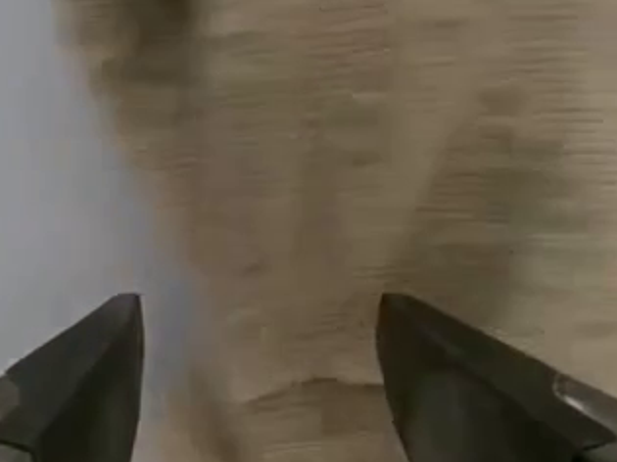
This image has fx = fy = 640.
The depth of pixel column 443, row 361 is 86 mm.
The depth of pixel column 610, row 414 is 71 mm.
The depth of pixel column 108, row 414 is 80 mm.
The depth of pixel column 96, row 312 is 93 mm.
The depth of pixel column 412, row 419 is 96 mm.
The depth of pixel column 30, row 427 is 59 mm.
